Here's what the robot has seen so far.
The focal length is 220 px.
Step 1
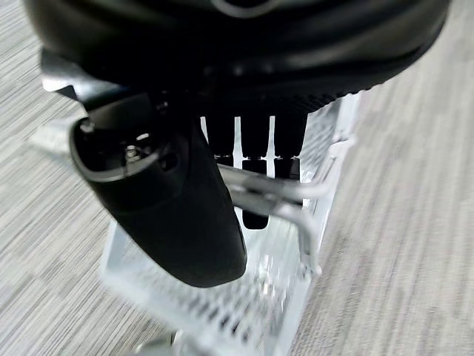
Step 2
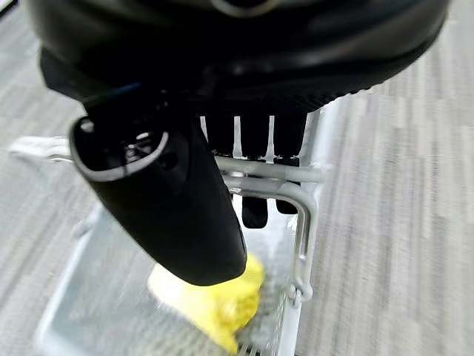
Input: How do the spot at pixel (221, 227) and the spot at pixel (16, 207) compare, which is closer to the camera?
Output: The spot at pixel (221, 227)
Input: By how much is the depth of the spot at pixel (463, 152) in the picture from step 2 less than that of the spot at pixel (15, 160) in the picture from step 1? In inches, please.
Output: 7.7 inches
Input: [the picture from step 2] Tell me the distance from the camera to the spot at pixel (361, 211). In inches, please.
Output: Roughly 25.3 inches
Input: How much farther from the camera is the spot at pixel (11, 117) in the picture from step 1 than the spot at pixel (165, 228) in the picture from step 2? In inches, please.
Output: 36.7 inches
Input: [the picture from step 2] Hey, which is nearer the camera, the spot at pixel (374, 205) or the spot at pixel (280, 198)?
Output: The spot at pixel (280, 198)
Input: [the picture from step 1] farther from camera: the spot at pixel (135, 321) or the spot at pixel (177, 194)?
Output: The spot at pixel (135, 321)
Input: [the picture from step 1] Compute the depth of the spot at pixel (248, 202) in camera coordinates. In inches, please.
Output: Roughly 4.2 inches
